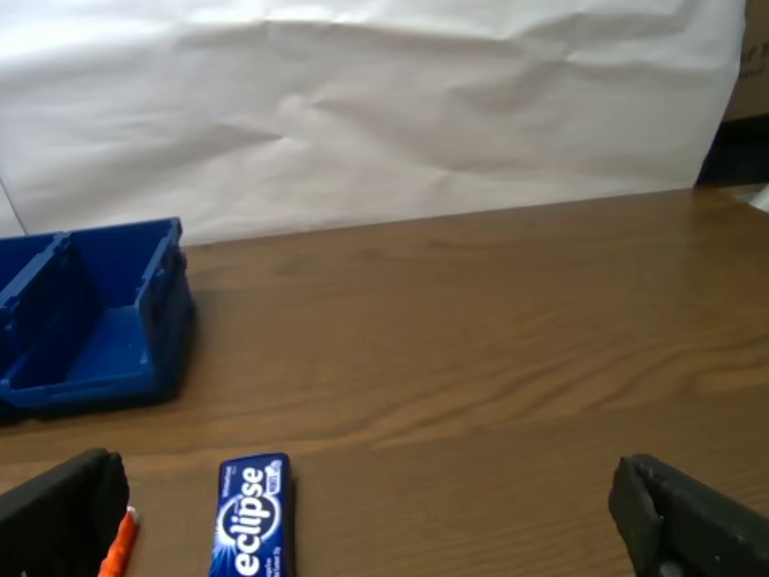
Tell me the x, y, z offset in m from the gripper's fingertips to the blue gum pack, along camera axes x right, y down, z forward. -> (-0.062, 0.081, 0.162)
